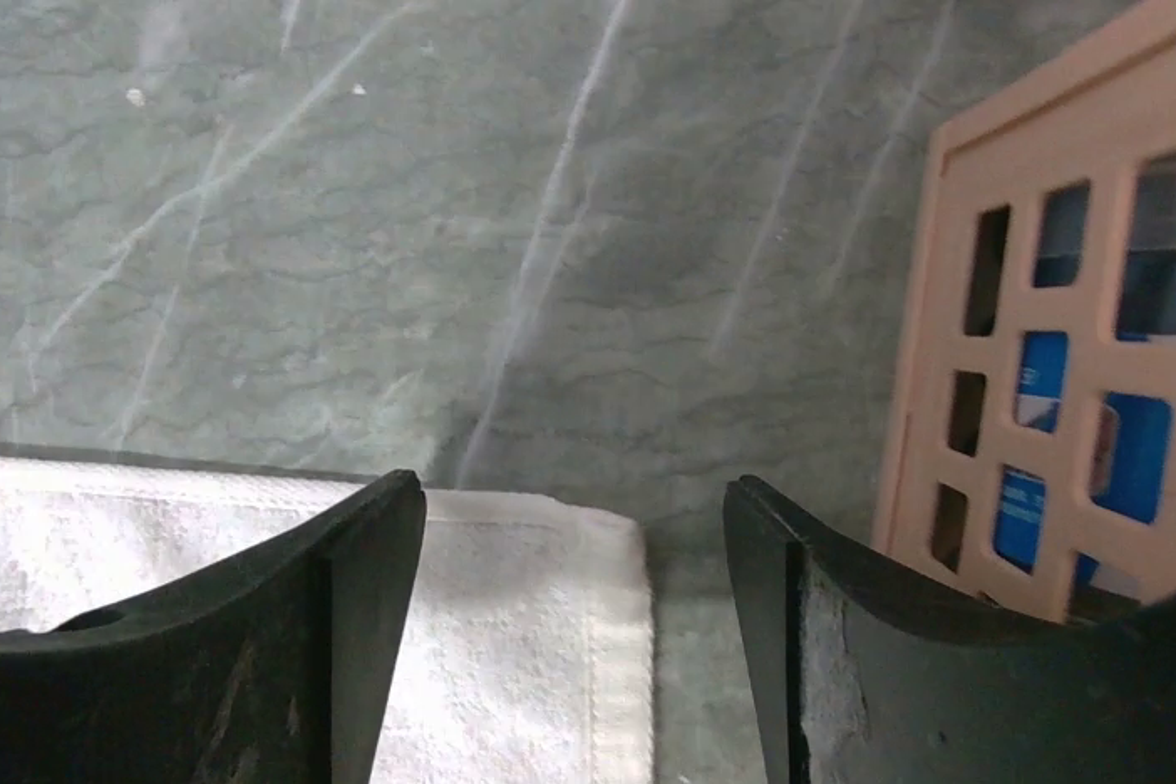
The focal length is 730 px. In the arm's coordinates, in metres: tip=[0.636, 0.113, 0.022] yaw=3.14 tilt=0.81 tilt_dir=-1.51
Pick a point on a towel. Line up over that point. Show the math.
Towel: at (22, 543)
Going straight down, the gripper lands at: (577, 482)
Gap right in the image ≈ -0.129 m
Gap up in the image ≈ -0.016 m
Image right, in the arm's axes = (cos(yaw), sin(yaw)) = (cos(3.14), sin(3.14)) = (-1.000, 0.002)
Image up, in the arm's axes = (-sin(yaw), cos(yaw)) = (-0.002, -1.000)
Move = gap right × image right + gap up × image up = -0.129 × (-1.000, 0.002) + (-0.016) × (-0.002, -1.000) = (0.129, 0.016) m
Goal = tip + move = (0.636, 0.113) + (0.129, 0.016) = (0.765, 0.129) m
Length of the move = √(0.129² + 0.016²) = 0.130 m
Lined up to begin with (within 0.02 m)? 0.130 ≥ 0.02, so no
